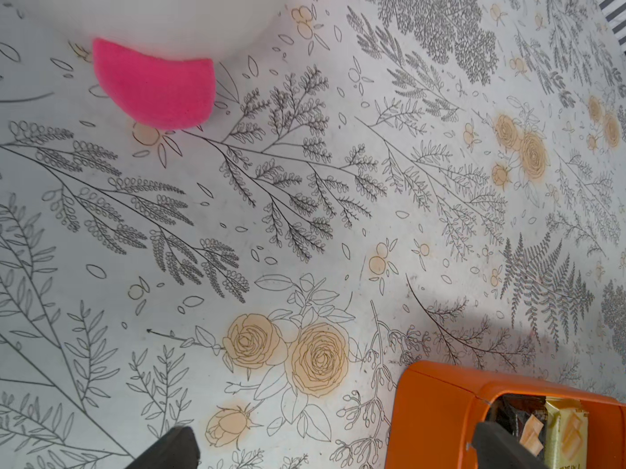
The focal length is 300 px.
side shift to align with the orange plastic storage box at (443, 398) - 7 cm to the right
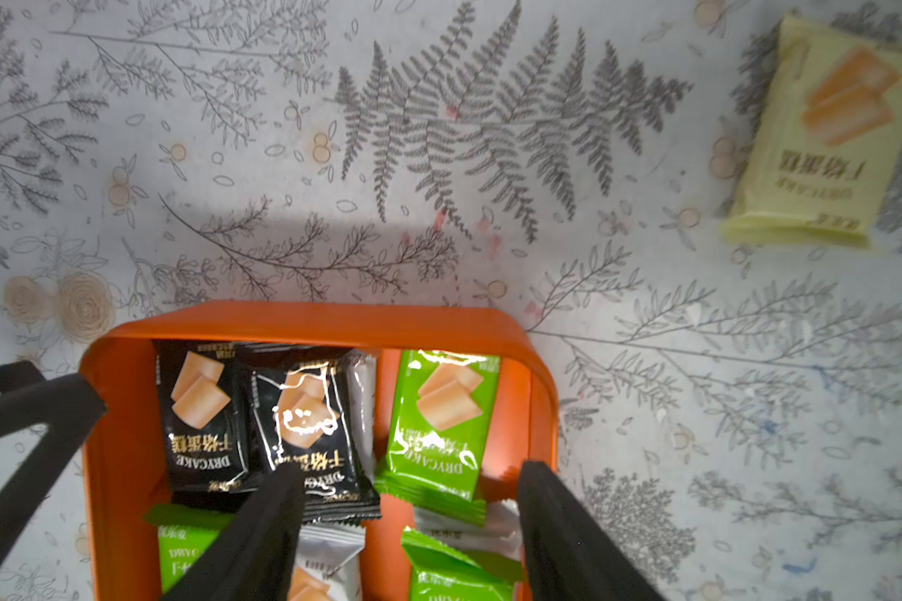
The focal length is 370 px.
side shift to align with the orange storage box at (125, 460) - 13 cm to the left
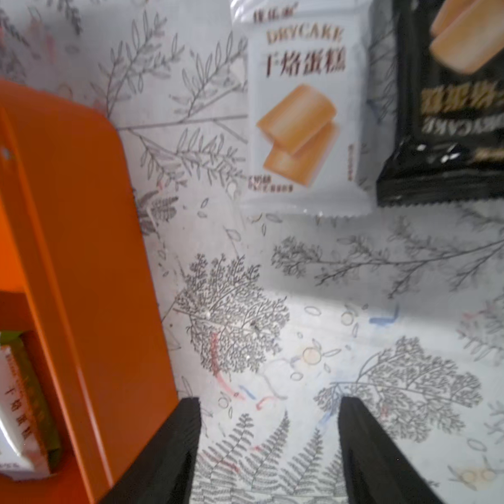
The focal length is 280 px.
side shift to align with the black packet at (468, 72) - 6 cm to the right
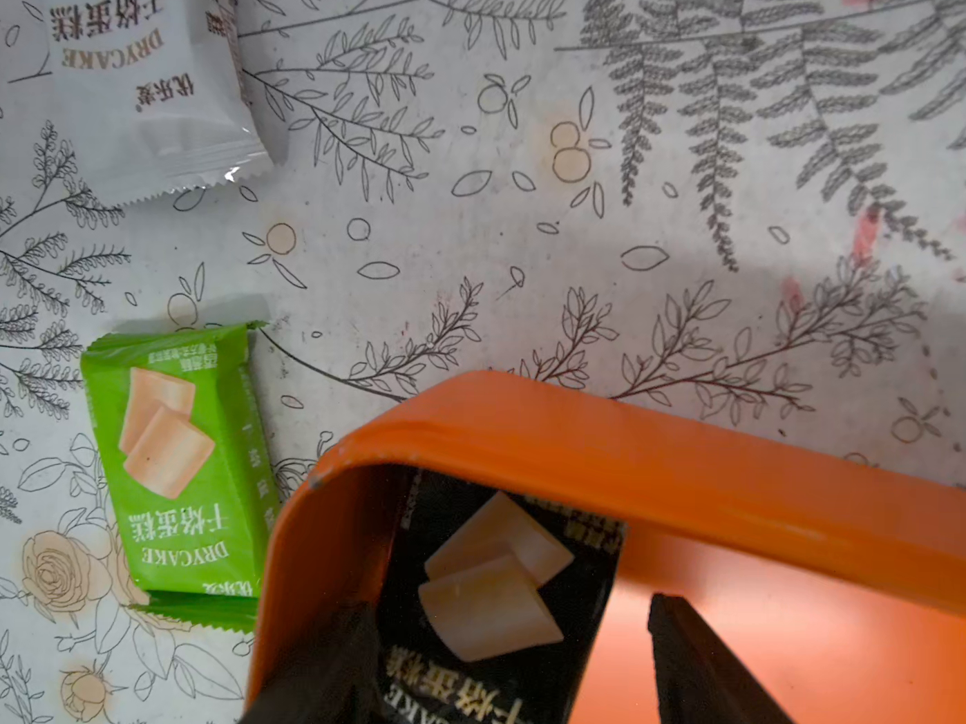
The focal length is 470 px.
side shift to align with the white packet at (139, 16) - 9 cm to the left
